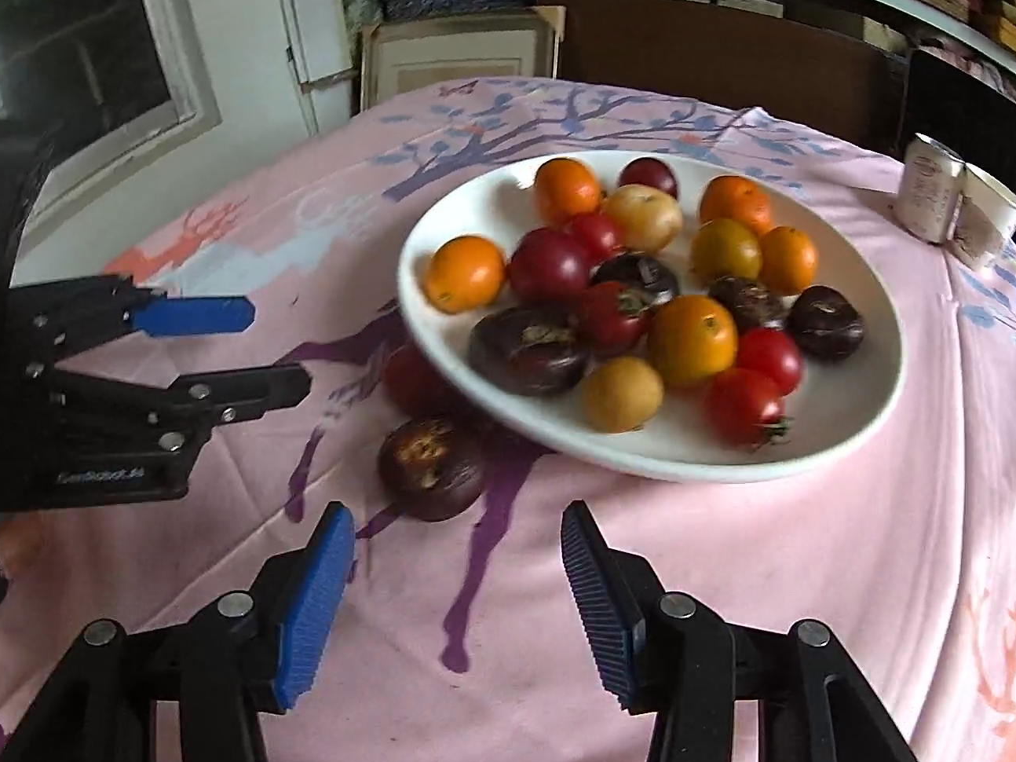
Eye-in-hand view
Which side of the image centre has room free of the white plate at (842,402), right or left?
a: left
b: right
a: left
If the column index for the dark purple fruit at (528,349) were accidentally copied from the red tomato at (768,353), would it be too small or too large, with columns numbered left to right?
a: too small
b: too large
b: too large
Suppose the robot spins its wrist half a turn around the camera's viewing axis. Would the red tomato at (768,353) then appear left or right of the dark purple fruit at (528,349)?
a: left
b: right
a: left
Which side of the white plate at (842,402) would you tap to send it away from the middle of the picture, right or left?
a: right
b: left
b: left
